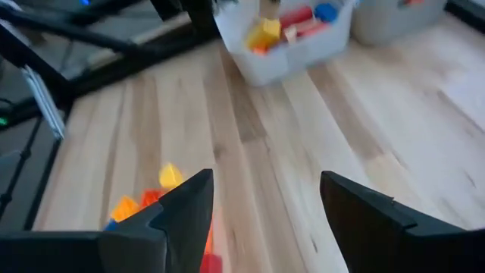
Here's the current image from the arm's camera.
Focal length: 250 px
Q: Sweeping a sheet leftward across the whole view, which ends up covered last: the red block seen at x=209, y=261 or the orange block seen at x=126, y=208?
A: the orange block
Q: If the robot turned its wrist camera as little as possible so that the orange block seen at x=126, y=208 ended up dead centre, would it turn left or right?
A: left
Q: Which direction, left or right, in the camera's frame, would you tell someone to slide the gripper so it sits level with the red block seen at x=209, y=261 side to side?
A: left
